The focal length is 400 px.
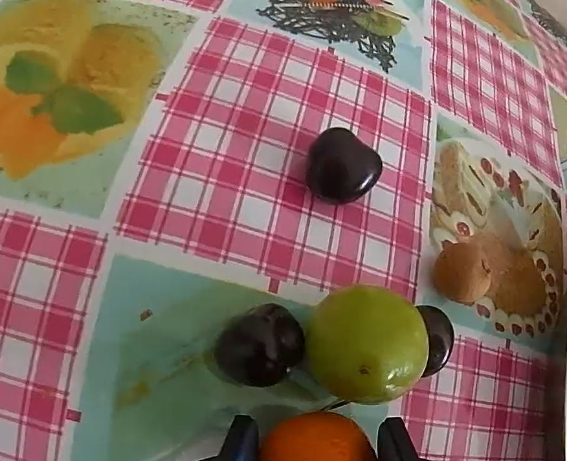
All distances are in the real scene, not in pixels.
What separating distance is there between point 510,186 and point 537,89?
13.5 centimetres

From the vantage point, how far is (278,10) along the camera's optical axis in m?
0.194

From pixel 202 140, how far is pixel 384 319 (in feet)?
0.322

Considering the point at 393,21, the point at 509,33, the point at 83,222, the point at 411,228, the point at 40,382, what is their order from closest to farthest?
the point at 40,382, the point at 83,222, the point at 411,228, the point at 393,21, the point at 509,33

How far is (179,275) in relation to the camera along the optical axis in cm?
13.3

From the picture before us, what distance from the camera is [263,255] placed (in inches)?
5.70

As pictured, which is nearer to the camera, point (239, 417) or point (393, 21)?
point (239, 417)

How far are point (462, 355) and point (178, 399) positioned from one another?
12.3 cm

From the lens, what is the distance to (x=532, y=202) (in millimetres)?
212

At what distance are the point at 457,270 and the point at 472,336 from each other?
0.132 feet

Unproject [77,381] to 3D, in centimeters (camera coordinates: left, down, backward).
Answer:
(6.8, 4.5, -10.9)

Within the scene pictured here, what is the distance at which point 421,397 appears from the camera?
0.146 m

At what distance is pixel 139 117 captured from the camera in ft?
0.487

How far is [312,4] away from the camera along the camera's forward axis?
0.205m

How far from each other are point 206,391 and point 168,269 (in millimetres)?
43

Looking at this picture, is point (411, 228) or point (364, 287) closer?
point (364, 287)

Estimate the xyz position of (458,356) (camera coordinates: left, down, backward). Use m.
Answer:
(-0.079, 0.054, -0.159)

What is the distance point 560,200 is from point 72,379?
0.959ft

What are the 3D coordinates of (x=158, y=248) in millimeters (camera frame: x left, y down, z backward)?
(43, 5, -134)

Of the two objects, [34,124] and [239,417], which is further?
[34,124]

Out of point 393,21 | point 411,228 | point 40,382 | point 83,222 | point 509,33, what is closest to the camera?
point 40,382

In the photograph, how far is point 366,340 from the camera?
0.100m

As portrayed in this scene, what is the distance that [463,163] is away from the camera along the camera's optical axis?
198mm
